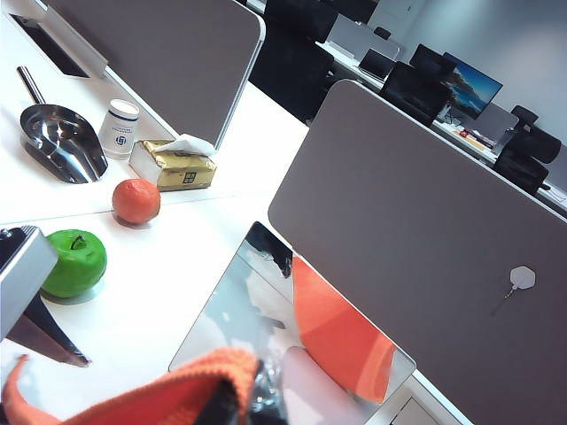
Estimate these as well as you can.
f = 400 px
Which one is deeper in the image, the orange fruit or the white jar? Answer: white jar
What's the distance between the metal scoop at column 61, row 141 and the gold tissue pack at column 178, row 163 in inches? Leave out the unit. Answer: 7.9
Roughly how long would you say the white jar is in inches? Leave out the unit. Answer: 4.4
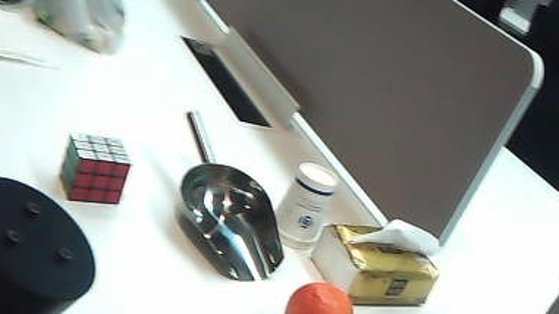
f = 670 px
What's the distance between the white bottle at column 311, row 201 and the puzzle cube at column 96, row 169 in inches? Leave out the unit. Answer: 10.2
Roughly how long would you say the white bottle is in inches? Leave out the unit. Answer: 4.6
